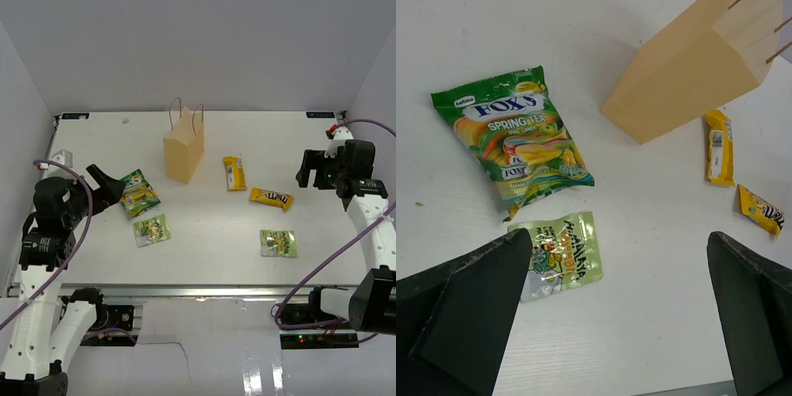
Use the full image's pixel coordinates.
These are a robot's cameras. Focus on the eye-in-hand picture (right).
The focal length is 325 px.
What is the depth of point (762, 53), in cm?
34.2
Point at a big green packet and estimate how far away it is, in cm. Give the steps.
Location: (515, 139)
Edges: (484, 79), (539, 198)
Size in the image = sqrt((539 - 484)**2 + (198 - 79)**2) = 131 px
Actual size ~ 14.8 cm
Distance = focal length * actual size / size in the image = 325 * 14.8 / 131 = 36.7 cm
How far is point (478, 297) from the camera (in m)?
0.101
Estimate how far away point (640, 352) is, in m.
0.435
